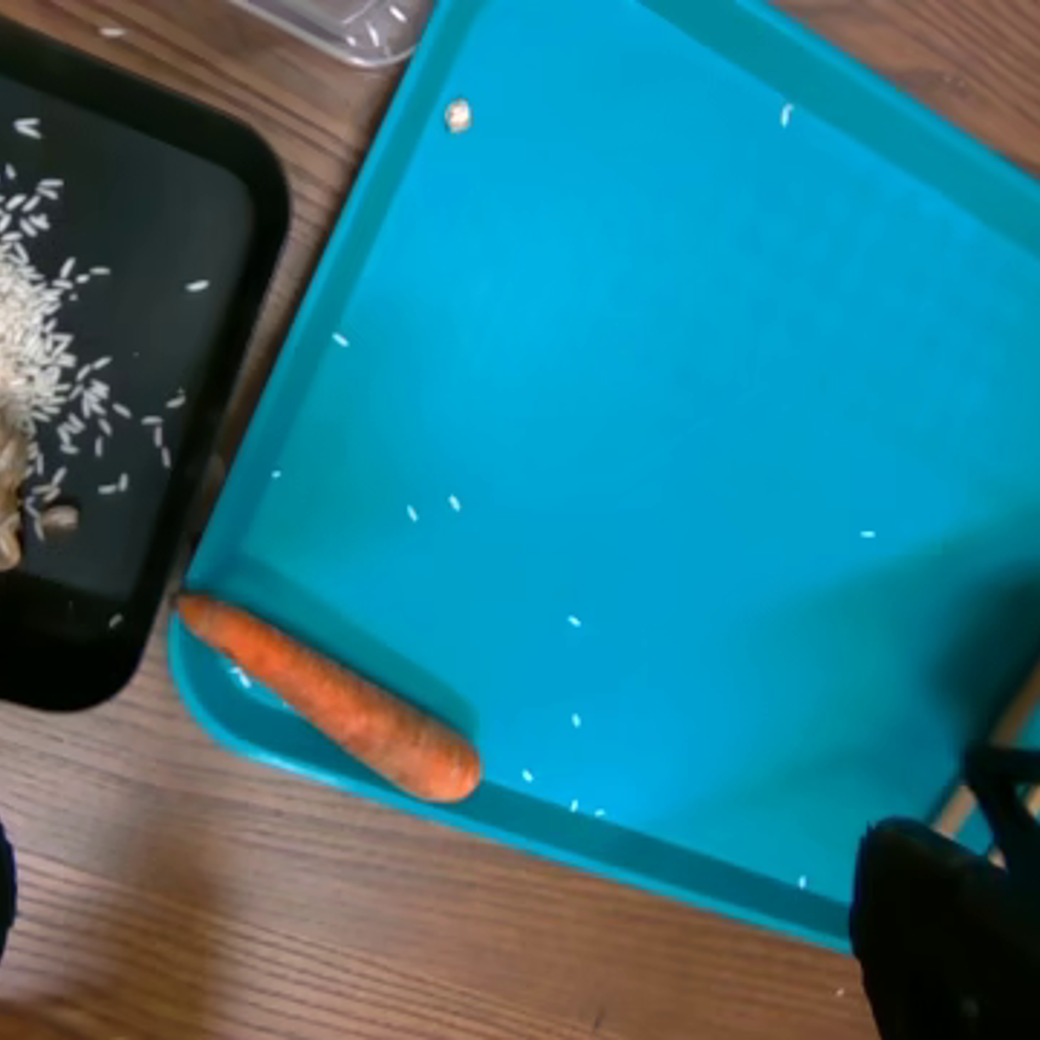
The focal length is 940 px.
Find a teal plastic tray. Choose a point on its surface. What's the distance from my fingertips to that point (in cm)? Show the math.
Where the fingertips would meet: at (427, 855), depth ≈ 9.5 cm
Teal plastic tray: at (738, 394), depth ≈ 34.3 cm
Forward = object depth - fingertip depth = 34.3 - 9.5 = 24.8 cm
Right of the fingertips ≈ 11.1 cm
Down from the fingertips ≈ -8.1 cm
Total distance = sqrt(forward^2 + right^2 + down^2) = sqrt(24.8^2 + 11.1^2 + (-8.1)^2) = 28.4 cm
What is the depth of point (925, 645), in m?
0.386
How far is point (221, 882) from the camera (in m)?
0.358
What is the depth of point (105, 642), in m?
0.321
